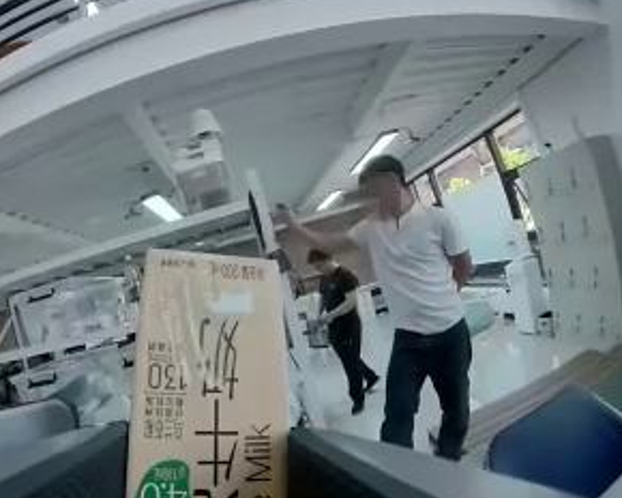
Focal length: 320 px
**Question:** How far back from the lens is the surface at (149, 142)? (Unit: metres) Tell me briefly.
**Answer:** Somewhere near 2.1 meters.

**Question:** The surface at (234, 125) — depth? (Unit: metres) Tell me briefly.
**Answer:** 2.7 meters from the camera.

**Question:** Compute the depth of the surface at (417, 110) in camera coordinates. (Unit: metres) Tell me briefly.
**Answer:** 3.7 meters.

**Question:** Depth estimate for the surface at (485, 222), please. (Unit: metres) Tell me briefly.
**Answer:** Maybe 4.7 meters.

